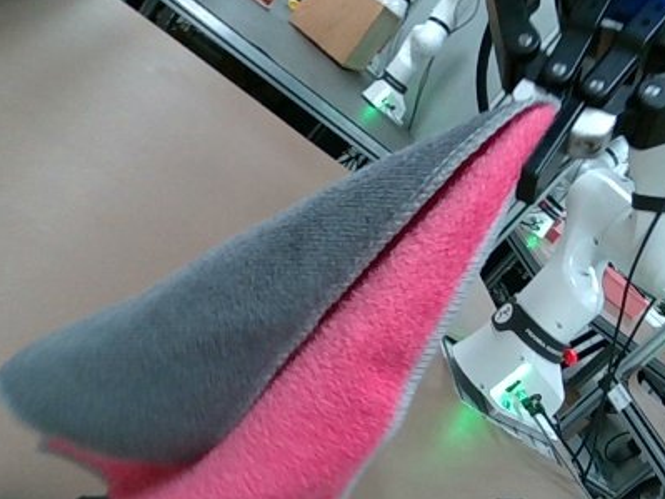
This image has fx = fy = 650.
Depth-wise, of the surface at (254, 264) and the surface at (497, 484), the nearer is the surface at (254, 264).
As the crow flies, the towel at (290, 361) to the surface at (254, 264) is 4 cm.
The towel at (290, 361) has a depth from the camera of 21 cm.
